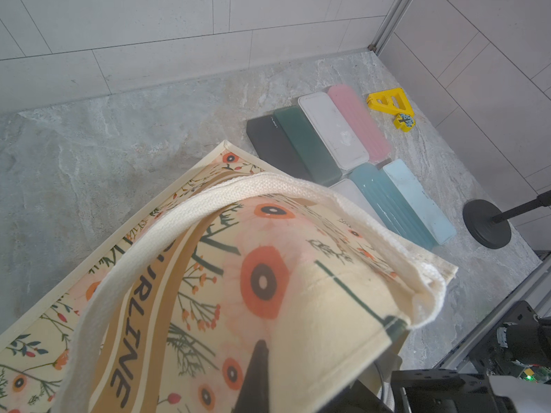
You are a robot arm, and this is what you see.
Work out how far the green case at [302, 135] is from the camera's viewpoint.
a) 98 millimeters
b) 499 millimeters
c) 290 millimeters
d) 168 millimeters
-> b
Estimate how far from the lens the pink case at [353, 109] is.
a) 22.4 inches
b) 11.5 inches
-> a
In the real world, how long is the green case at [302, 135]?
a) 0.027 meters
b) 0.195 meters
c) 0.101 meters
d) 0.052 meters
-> b
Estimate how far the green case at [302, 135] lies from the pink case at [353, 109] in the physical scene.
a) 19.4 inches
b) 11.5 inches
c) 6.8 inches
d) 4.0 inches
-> c
